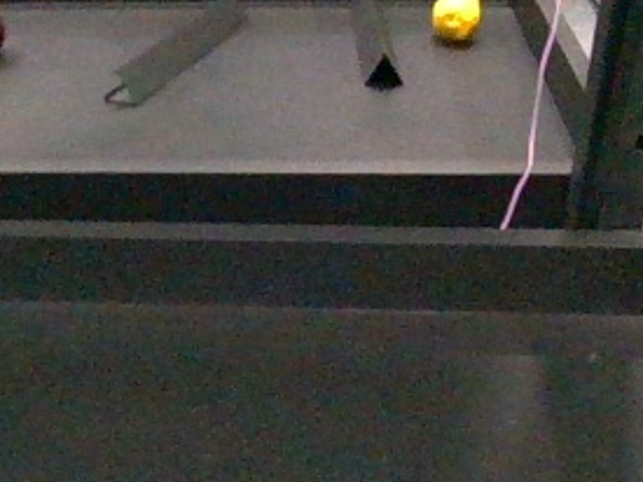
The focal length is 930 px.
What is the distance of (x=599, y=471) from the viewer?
2.165ft

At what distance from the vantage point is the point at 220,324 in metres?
0.80

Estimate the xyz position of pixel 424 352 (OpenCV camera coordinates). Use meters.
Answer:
(0.085, 0.093, 0.774)

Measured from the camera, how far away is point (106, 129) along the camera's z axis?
3.653ft

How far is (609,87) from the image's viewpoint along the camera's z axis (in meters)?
0.78

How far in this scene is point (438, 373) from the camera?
0.75 m

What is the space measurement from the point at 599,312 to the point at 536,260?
7.9 cm

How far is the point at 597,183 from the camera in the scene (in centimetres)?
81.2

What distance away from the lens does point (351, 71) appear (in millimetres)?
1285

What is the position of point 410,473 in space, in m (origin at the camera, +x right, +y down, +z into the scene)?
(0.063, 0.165, 0.654)

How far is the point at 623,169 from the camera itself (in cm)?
80.0

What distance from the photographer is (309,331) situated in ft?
2.62

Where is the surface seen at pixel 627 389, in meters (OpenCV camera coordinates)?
(0.241, 0.118, 0.736)
